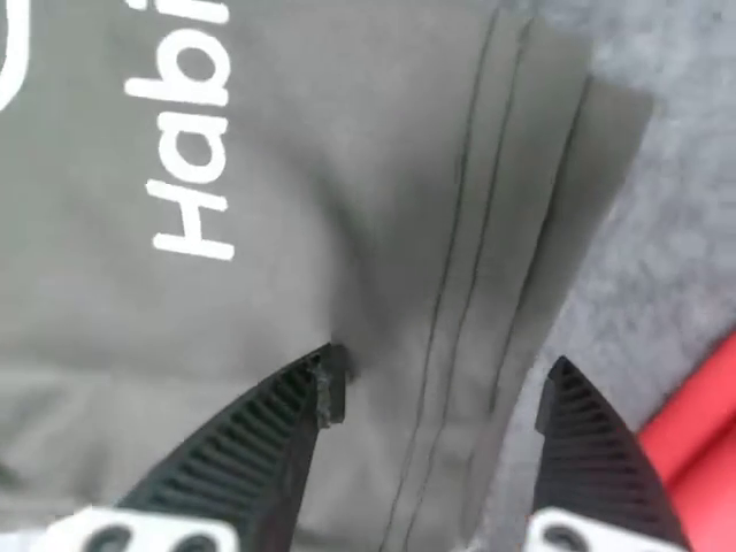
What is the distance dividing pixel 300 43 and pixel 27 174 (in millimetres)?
68

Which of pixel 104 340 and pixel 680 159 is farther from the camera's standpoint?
pixel 104 340

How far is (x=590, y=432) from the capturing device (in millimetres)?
97

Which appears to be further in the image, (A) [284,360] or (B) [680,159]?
(A) [284,360]

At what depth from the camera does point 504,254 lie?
0.385ft

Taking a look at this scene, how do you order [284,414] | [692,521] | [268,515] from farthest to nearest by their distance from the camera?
[692,521] → [284,414] → [268,515]

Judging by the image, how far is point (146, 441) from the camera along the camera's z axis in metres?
0.146

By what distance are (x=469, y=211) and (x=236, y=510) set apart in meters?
0.074

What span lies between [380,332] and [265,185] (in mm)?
45

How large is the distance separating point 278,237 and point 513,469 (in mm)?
92

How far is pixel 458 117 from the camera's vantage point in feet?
0.347

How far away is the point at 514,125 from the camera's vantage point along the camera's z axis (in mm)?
106

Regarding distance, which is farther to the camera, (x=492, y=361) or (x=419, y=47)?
(x=492, y=361)

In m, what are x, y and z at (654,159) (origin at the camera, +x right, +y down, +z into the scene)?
(0.059, -0.025, 0.112)

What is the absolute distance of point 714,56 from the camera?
10.3 cm

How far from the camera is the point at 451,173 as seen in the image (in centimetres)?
11.1

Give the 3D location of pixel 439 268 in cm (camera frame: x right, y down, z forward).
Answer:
(1.4, -0.2, 12.1)

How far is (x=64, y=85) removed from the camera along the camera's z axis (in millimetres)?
107

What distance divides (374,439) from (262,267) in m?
0.057

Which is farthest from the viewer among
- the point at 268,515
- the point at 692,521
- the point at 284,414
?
the point at 692,521

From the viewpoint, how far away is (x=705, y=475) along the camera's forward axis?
125 millimetres

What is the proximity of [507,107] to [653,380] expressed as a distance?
8.3 cm

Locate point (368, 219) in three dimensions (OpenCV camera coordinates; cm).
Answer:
(-0.3, -1.3, 11.7)
